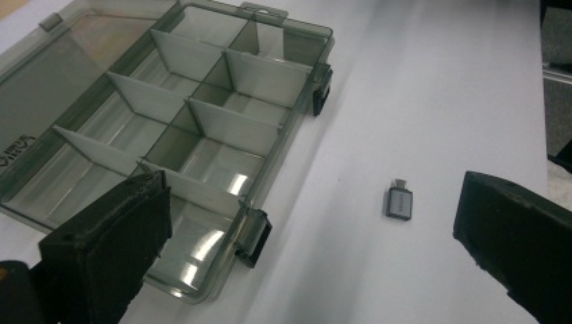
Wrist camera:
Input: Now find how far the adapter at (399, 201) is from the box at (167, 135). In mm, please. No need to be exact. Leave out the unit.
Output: 148
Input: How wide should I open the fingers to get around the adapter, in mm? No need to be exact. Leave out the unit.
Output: 15
